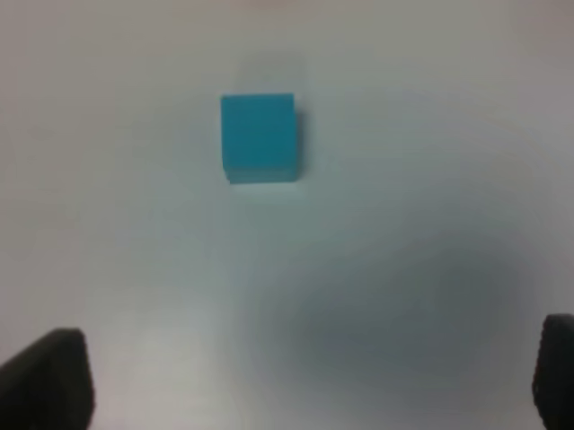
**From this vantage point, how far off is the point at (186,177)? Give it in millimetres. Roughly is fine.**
341 mm, roughly.

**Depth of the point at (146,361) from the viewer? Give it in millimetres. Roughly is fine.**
318 mm from the camera.

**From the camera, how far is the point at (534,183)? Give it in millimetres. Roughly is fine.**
The point at (534,183) sits about 348 mm away.

